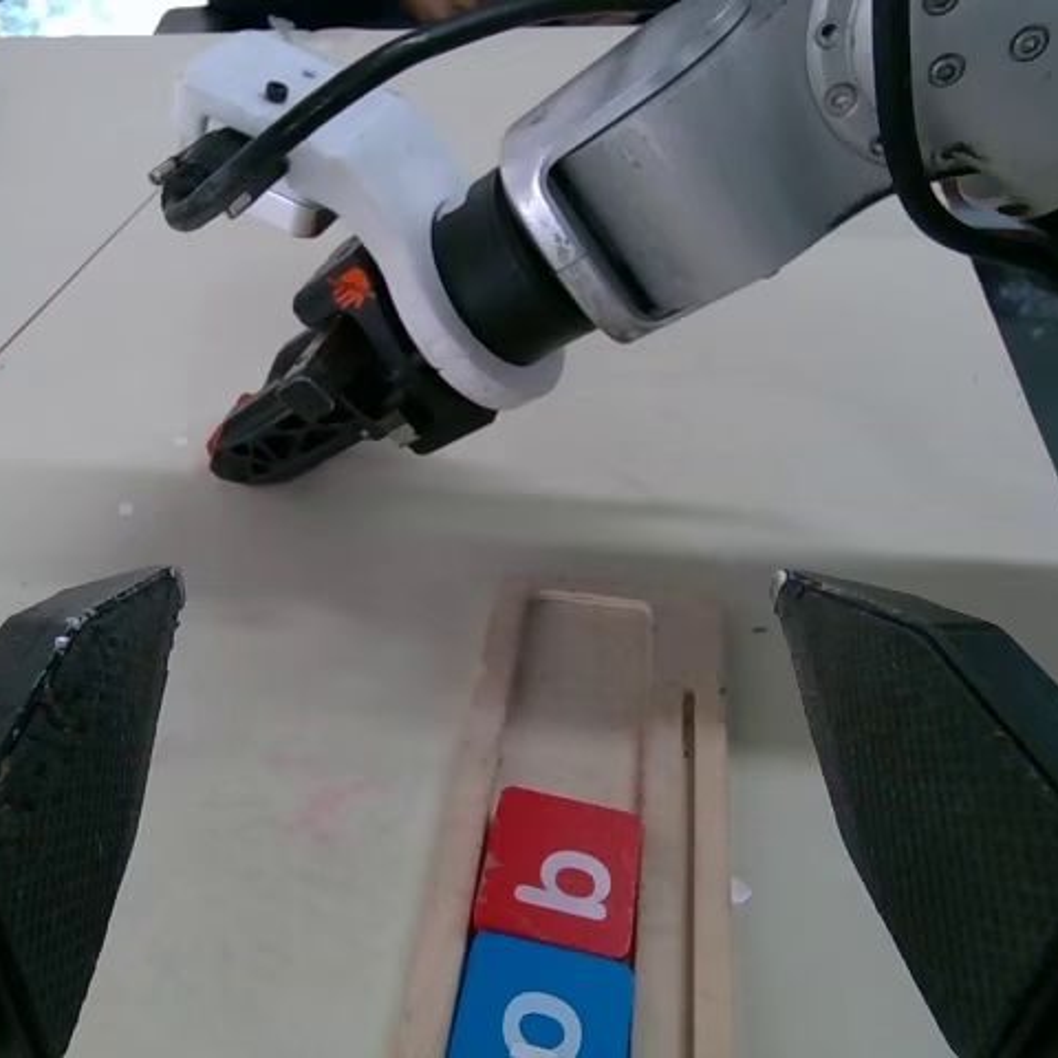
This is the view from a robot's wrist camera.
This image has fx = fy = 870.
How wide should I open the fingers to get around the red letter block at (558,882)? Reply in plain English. The width across the red letter block at (558,882) works out to 31 millimetres.
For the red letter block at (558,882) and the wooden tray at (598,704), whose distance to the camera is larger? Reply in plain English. Between the red letter block at (558,882) and the wooden tray at (598,704), the greater distance from the camera belongs to the wooden tray.
